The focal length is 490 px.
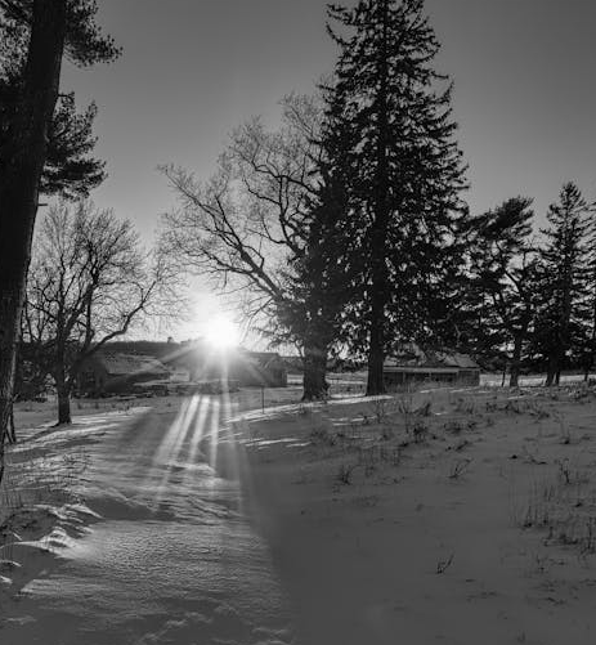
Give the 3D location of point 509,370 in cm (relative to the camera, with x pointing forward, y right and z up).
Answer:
(3340, 1345, -336)

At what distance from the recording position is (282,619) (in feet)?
10.4

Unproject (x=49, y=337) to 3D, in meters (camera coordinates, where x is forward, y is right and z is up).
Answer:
(25.66, -13.87, -0.91)

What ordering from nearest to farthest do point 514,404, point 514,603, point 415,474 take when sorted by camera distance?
point 514,603, point 415,474, point 514,404

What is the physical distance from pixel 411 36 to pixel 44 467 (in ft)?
62.9

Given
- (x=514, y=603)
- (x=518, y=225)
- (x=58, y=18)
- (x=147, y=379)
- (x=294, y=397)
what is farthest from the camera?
(x=147, y=379)

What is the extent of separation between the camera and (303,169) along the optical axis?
21393 millimetres

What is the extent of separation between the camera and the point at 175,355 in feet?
213

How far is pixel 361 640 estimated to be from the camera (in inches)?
119

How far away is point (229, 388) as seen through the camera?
42426 mm

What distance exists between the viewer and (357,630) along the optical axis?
3143mm

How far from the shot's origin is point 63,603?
116 inches

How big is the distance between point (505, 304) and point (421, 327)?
15041 mm

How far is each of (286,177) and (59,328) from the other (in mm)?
12730

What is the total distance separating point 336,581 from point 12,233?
453cm

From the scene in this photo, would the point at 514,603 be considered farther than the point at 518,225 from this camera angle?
No

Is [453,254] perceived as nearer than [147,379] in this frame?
Yes

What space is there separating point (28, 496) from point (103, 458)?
2.52 meters

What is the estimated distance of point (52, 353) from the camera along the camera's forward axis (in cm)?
2403

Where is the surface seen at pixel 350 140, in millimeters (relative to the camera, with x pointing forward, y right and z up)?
(19104, 1769, 6465)

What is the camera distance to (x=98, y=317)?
26.0m

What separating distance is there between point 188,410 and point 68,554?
42.2 ft

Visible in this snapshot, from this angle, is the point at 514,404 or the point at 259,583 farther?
the point at 514,404
